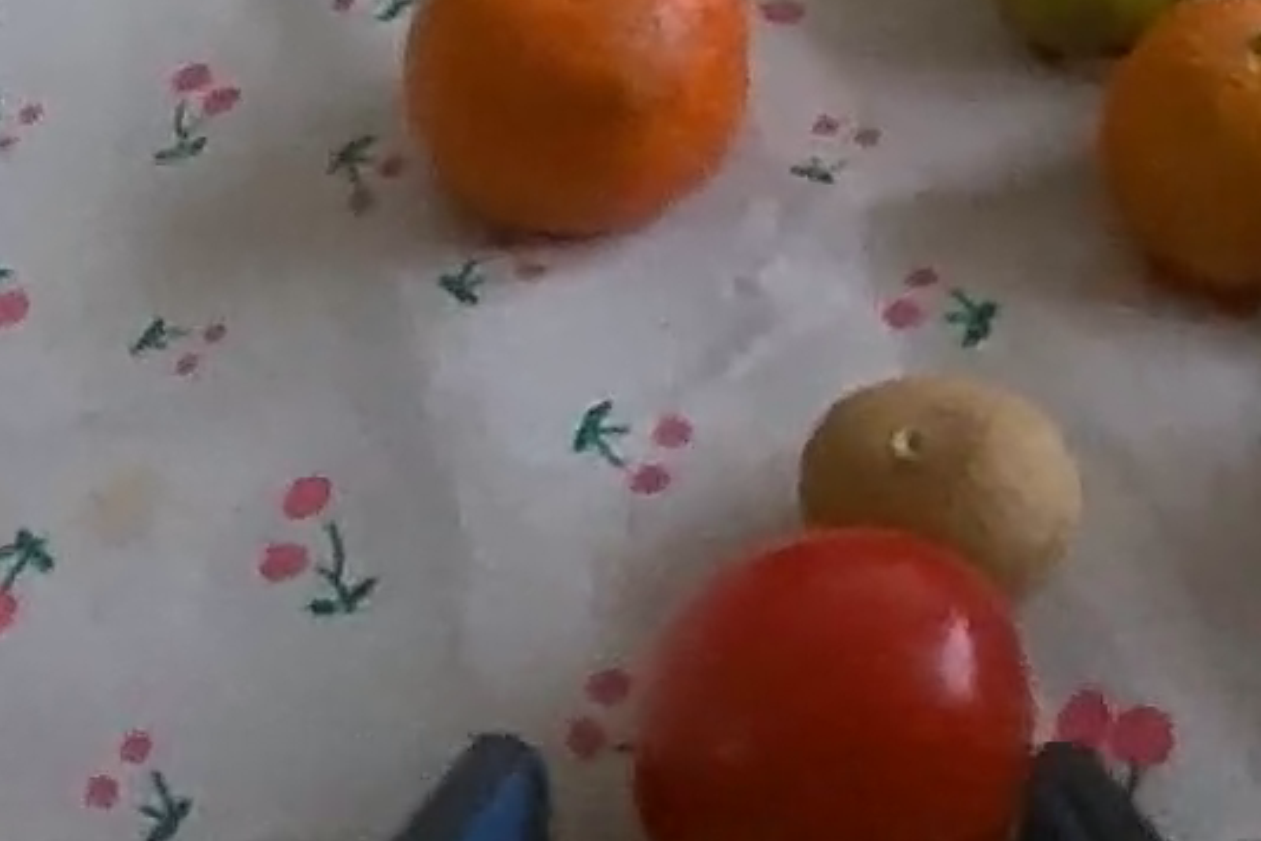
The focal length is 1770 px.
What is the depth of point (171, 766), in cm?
17.6
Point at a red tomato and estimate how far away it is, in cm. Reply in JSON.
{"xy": [839, 700], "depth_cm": 14.5}
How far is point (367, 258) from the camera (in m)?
0.216
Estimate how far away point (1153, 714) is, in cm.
17.3
